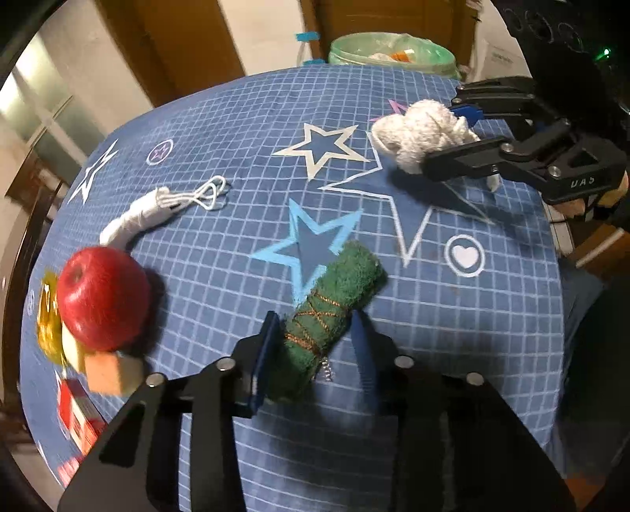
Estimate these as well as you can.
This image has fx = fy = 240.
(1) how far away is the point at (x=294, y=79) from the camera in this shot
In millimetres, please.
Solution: I'd say 209 mm.
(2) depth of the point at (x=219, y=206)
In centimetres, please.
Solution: It's roughly 14.9 cm from the lens.
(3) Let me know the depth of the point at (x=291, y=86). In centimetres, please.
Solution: 20.4 cm, roughly.
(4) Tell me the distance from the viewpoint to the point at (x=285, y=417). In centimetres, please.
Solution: That's 9.5 cm.
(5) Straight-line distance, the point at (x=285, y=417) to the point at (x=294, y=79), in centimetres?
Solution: Just about 29.3 cm.
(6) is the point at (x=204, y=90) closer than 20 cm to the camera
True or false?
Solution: False
